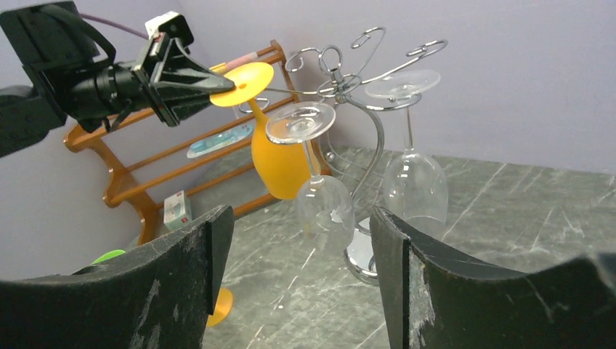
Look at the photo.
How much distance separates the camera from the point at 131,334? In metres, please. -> About 0.067 metres.
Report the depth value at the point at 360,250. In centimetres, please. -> About 55.7 centimetres.
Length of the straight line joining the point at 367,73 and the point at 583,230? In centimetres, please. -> About 47.0 centimetres.
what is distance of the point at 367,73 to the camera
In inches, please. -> About 26.8 inches.
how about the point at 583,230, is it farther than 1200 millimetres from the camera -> No.
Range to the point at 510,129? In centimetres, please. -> About 59.1 centimetres.
